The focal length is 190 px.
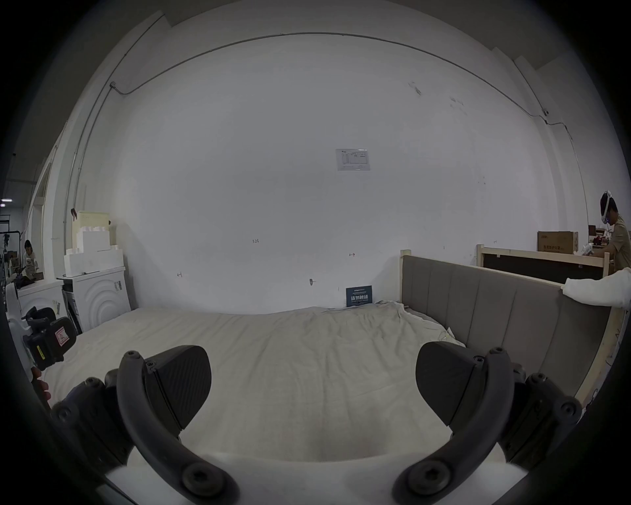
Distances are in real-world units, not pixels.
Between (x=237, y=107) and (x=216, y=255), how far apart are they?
113.9 cm

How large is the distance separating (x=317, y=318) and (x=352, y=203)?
2.396 ft

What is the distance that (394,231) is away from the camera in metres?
1.173

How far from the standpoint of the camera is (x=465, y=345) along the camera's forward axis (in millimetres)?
482

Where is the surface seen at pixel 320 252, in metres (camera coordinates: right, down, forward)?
(0.031, -0.001, 1.168)

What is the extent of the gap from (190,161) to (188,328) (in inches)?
45.55

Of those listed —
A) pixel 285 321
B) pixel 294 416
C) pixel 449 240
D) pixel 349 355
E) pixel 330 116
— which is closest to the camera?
pixel 294 416

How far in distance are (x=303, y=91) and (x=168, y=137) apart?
118.2 centimetres

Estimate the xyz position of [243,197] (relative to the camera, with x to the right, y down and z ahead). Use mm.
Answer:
(-472, -359, 1123)

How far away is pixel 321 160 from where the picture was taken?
44.24 inches

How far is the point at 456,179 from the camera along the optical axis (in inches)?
45.44

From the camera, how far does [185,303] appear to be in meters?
1.156

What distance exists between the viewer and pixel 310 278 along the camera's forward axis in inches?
46.33

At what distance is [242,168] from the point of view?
110.7 cm

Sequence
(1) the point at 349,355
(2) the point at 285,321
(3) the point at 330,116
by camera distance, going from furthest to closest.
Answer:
(3) the point at 330,116 > (2) the point at 285,321 > (1) the point at 349,355

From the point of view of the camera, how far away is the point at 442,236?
3.897 ft

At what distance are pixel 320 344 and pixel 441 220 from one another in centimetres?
119.9

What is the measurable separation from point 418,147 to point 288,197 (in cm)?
104.9

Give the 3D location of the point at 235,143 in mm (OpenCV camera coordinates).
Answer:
(-564, -765, 1089)

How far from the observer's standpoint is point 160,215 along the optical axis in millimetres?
1104

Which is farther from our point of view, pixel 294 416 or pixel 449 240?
pixel 449 240

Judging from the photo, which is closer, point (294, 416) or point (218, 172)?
point (294, 416)
